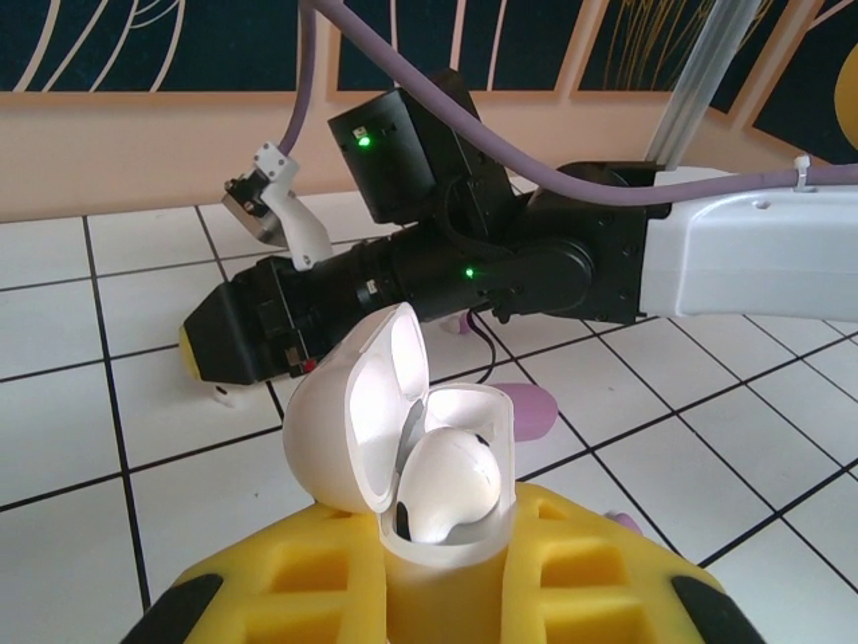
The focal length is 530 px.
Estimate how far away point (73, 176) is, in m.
0.48
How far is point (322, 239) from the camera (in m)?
0.33
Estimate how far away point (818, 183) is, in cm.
21.8
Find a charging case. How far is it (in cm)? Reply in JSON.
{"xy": [362, 409], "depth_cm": 8.0}
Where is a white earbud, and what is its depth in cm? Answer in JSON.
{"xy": [451, 472], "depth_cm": 7.7}
